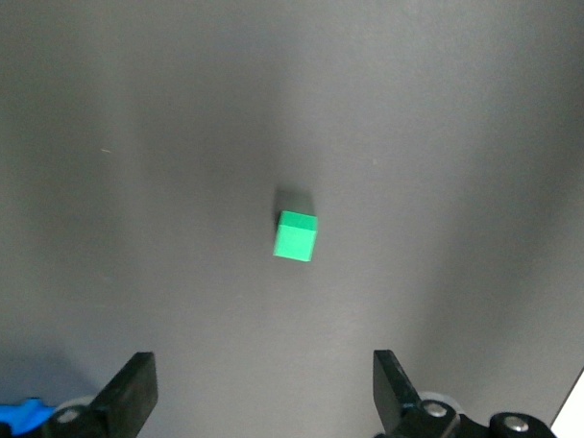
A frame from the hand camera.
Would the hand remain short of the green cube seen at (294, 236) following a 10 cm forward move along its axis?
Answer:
yep
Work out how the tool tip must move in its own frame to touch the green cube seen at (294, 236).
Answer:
right by 0.6 in; up by 1.7 in; forward by 8.2 in
